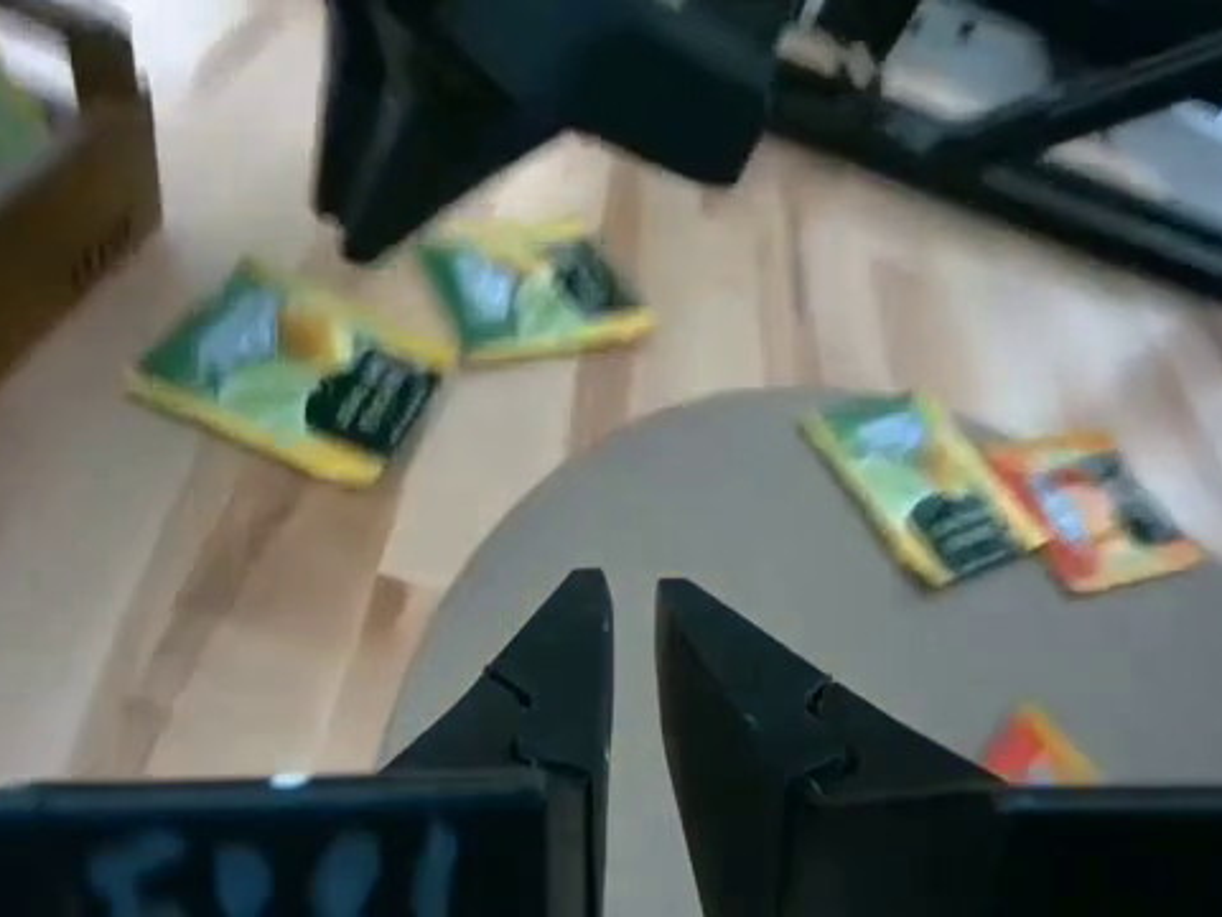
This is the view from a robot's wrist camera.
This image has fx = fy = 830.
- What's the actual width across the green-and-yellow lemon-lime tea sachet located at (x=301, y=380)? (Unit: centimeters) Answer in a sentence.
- Measured across, the green-and-yellow lemon-lime tea sachet located at (x=301, y=380) comes to 7.7 centimeters.
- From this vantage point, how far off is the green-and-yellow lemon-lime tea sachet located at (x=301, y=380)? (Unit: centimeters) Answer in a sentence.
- The green-and-yellow lemon-lime tea sachet located at (x=301, y=380) appears at a camera distance of 24.6 centimeters.
